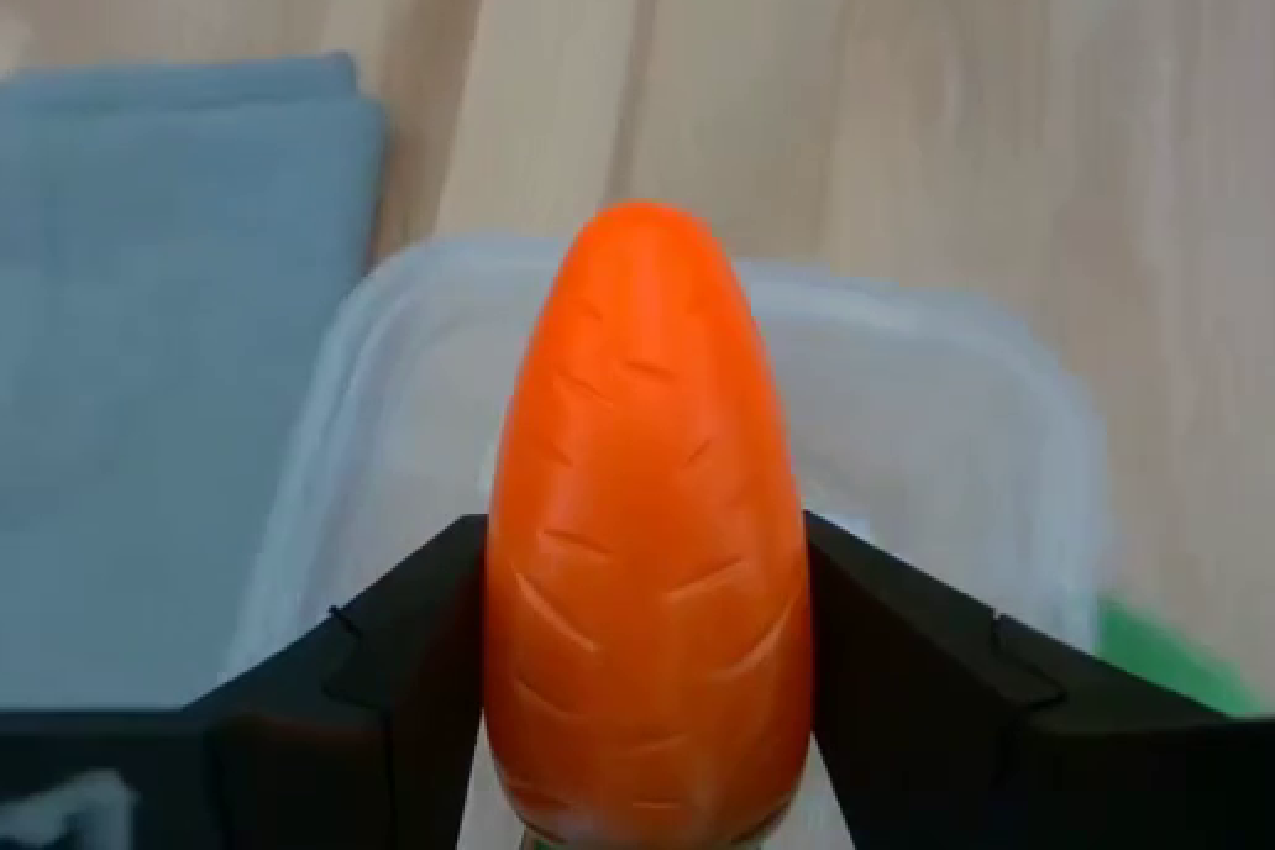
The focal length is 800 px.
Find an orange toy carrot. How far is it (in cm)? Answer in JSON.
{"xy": [648, 599], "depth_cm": 6.9}
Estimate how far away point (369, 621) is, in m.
0.072
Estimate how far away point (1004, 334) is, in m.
0.164
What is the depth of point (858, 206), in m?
0.175
